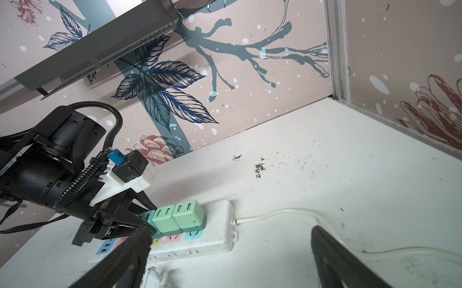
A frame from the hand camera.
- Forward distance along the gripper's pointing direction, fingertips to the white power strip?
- 9.7 cm
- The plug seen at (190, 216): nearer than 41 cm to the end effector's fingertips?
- Yes
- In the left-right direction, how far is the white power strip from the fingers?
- Left by 3.0 cm
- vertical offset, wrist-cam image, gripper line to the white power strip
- Down by 15.5 cm
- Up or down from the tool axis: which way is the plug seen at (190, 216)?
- Down
